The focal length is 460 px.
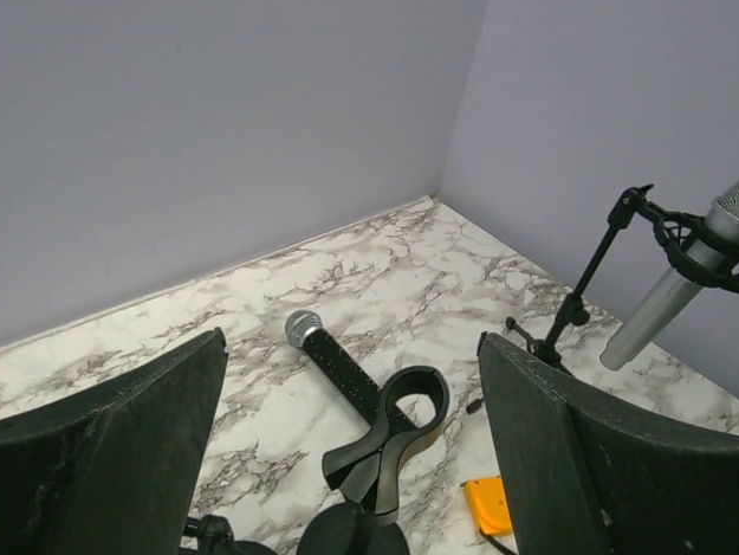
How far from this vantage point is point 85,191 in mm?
539

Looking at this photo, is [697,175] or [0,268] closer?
[0,268]

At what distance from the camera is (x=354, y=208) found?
2.859 ft

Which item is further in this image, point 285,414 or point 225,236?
point 225,236

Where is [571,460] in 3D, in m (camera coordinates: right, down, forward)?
(0.036, 0.033, 0.081)

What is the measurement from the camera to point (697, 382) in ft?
2.230

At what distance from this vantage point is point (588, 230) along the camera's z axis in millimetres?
800

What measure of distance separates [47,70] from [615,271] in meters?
0.828

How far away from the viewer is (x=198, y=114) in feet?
1.893

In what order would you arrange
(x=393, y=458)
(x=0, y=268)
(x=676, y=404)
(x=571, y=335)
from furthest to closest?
(x=571, y=335) → (x=676, y=404) → (x=0, y=268) → (x=393, y=458)

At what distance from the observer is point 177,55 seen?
1.721ft

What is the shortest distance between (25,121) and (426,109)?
61.2 centimetres

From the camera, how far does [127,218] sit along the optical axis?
0.590 m

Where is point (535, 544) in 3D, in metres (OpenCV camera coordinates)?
(0.036, 0.058, 0.099)

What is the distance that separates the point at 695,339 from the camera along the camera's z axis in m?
0.723

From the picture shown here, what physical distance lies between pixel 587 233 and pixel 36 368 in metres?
0.842

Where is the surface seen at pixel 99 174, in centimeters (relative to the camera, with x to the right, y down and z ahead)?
(-31.6, -12.0, 54.0)

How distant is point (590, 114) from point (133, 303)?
2.465 ft

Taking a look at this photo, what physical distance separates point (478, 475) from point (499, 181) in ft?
1.888

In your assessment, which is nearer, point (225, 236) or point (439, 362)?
point (439, 362)

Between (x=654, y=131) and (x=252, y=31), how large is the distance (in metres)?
0.577

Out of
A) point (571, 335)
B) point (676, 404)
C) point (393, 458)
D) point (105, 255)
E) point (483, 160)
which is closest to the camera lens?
point (393, 458)

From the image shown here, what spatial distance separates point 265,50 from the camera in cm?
58.8
